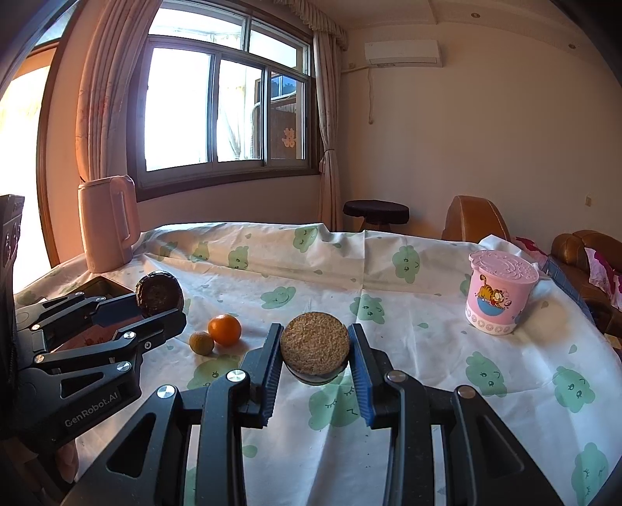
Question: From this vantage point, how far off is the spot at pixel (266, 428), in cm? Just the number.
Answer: 15

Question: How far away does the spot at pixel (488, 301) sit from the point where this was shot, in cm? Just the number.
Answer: 23

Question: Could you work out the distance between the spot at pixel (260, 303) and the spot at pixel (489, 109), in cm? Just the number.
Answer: 256

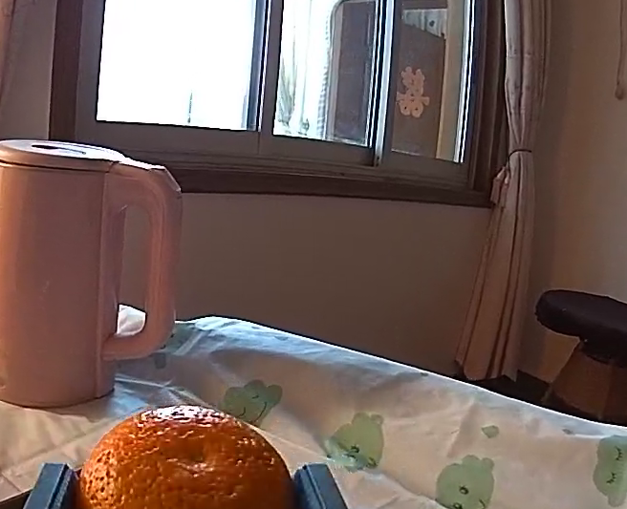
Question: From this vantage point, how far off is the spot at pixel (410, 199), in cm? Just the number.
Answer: 202

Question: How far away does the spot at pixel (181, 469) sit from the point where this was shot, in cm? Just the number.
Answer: 10

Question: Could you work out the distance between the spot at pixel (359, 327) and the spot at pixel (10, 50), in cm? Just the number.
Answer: 139

